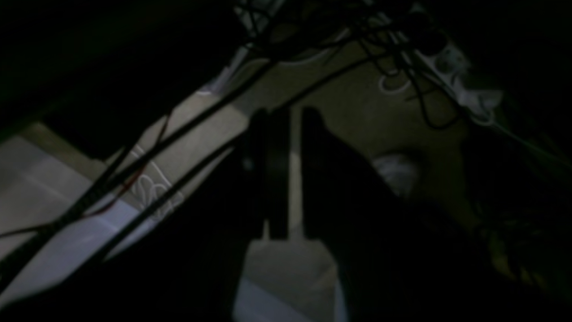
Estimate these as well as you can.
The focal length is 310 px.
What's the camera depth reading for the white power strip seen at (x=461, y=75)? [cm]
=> roughly 45.9cm
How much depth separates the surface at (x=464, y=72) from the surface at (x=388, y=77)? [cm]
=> roughly 23.9cm
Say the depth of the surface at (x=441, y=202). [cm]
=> roughly 86.0cm
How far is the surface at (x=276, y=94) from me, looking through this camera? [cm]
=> roughly 78.5cm
